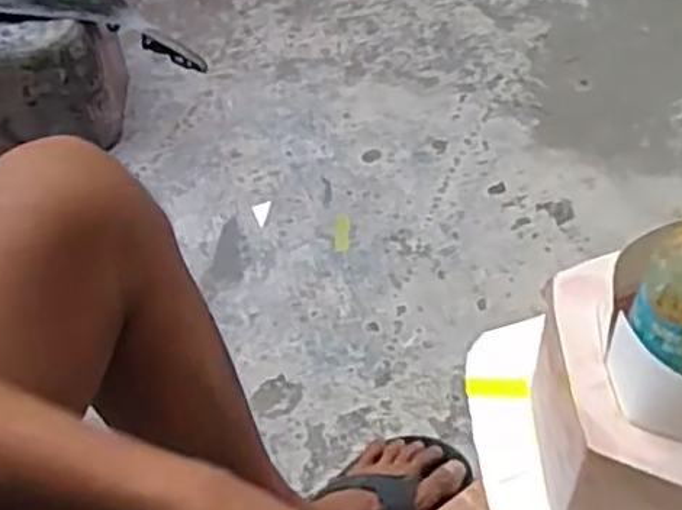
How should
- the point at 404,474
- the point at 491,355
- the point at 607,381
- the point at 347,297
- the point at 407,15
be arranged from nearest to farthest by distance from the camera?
the point at 607,381 < the point at 491,355 < the point at 404,474 < the point at 347,297 < the point at 407,15

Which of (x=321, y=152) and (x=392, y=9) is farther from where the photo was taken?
(x=392, y=9)

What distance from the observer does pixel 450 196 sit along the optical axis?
1205mm

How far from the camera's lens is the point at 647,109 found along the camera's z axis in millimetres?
1326

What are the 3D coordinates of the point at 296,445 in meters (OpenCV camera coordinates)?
(-0.049, 0.209, 0.954)

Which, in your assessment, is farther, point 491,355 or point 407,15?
point 407,15

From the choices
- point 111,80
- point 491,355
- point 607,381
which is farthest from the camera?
point 111,80

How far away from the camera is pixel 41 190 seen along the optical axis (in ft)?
1.55

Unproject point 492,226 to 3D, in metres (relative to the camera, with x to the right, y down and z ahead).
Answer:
(0.201, -0.038, 1.166)

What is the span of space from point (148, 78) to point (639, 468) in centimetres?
109.2

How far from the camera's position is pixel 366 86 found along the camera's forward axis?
1.40 meters

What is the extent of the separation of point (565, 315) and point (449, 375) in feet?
1.38

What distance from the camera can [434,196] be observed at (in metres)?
1.21

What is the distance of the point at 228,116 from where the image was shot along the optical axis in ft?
4.36

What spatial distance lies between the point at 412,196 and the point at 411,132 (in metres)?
0.14

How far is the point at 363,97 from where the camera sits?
1.37 meters

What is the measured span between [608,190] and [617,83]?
0.24 m

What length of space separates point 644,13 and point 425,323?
79.4 centimetres

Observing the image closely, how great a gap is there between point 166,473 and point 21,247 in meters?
0.17

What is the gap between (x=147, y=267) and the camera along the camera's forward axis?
51.6 centimetres

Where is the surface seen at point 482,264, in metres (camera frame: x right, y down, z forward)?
(0.180, 0.011, 1.122)

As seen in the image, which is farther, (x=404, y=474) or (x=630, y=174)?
(x=630, y=174)

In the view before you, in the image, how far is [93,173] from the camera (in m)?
0.49
